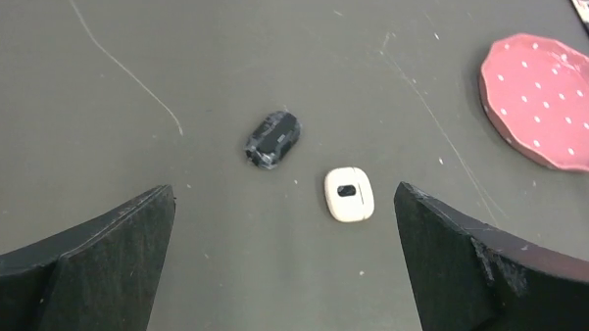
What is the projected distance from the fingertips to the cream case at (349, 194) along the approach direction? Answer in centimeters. Approx. 11.8 centimeters.
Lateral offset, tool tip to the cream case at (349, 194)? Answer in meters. I'd say 0.063 meters right.
